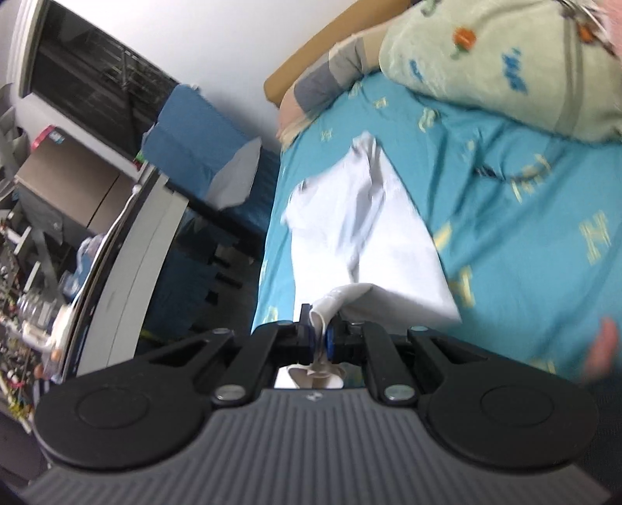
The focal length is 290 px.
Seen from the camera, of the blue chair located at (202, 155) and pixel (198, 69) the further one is the blue chair located at (202, 155).
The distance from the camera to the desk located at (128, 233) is 0.9 metres.
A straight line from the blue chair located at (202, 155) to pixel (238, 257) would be 0.7 metres long.
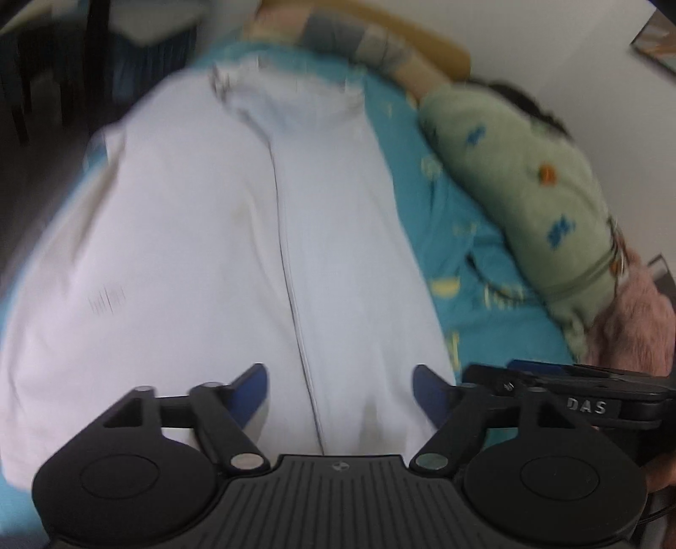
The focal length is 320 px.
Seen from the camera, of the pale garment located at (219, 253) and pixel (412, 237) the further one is pixel (412, 237).
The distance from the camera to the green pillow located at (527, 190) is 0.5 metres.
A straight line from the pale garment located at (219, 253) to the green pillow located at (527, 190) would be 0.5 metres long.
